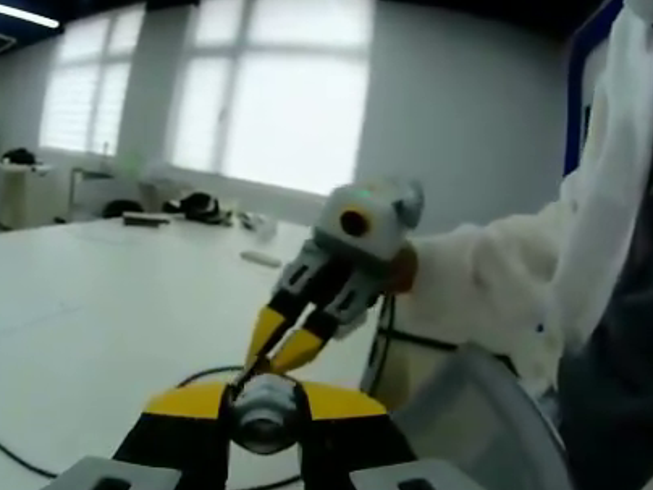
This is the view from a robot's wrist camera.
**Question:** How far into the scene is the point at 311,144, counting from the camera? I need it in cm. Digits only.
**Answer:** 253.3

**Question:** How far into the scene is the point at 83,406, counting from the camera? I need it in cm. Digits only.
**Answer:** 33.6

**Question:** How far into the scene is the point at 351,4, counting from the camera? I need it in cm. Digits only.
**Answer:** 225.8

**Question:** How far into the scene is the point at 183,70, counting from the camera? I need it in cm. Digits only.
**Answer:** 259.4

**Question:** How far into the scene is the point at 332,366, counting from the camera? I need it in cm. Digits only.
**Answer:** 64.0

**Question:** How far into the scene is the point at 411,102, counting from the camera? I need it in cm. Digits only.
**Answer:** 232.3

